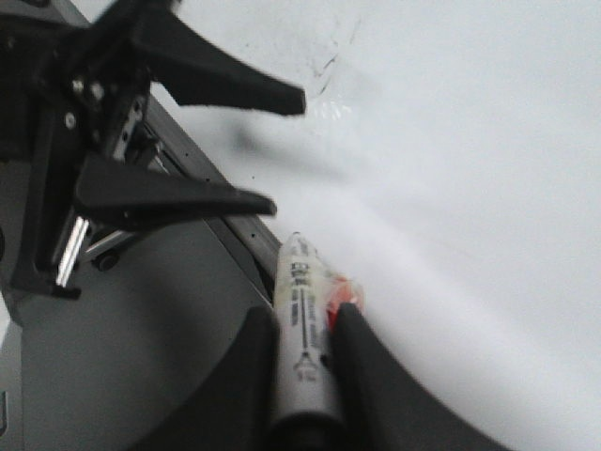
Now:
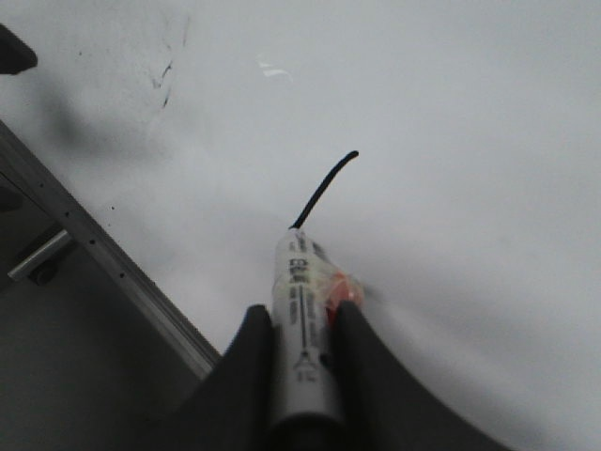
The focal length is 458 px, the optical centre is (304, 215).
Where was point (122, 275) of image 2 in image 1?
[253, 235]
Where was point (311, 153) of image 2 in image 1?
[461, 139]
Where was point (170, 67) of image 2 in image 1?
[333, 60]
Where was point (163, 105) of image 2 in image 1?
[321, 92]
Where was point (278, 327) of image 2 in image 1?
on the gripper
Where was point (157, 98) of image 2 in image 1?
[315, 85]
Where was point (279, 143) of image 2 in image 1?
[430, 128]
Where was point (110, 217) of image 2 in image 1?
[249, 185]
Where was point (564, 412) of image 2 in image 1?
out of view
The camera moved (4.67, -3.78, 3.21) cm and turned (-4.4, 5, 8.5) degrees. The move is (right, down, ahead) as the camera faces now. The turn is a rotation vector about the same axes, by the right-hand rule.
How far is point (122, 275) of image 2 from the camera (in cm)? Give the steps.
Match in image 1: (253, 235)
Lens distortion: small
Corrected for the turn = (253, 235) rotated by (4.4, -5, -8.5) degrees = (213, 210)
Parallax in x = 213 − 122 = 91 px
Pixels from centre = 213 − 304 = -91 px
Depth = (focal length × move right − pixels from centre × move ahead) ÷ parallax = (458 × 4.67 − (-91) × 3.21) ÷ 91 = (2138.86 − (-292.11)) ÷ 91 = 2430.97 ÷ 91 = 26.7 cm
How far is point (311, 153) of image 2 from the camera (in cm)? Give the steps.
Match in image 1: (461, 139)
Lens distortion: small
Corrected for the turn = (461, 139) rotated by (4.4, -5, -8.5) degrees = (405, 85)
Parallax in x = 405 − 311 = 94 px
Pixels from centre = 405 − 304 = 101 px
Depth = (focal length × move right − pixels from centre × move ahead) ÷ parallax = (458 × 4.67 − 101 × 3.21) ÷ 94 = (2138.86 − 324.21) ÷ 94 = 1814.65 ÷ 94 = 19.3 cm
